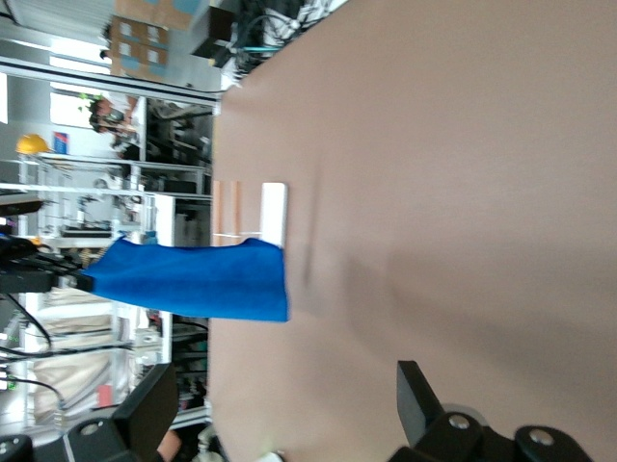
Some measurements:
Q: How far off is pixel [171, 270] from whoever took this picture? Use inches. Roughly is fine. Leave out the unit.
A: 22
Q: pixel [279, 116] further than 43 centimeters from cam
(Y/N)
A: Y
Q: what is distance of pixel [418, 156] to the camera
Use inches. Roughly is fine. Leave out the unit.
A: 20
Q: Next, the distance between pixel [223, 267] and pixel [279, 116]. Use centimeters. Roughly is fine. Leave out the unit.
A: 45
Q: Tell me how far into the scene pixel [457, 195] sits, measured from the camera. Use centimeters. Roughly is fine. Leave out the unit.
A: 44
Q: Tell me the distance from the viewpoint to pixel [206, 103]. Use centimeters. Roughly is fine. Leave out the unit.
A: 126
